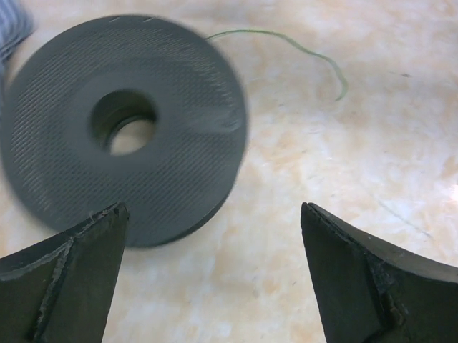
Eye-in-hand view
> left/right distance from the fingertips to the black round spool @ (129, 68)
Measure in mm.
That's 70 mm left.
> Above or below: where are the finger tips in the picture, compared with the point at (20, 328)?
In the picture, the finger tips are above the point at (20, 328).
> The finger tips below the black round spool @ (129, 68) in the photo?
Yes.
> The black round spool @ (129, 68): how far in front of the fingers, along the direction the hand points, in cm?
15 cm forward.
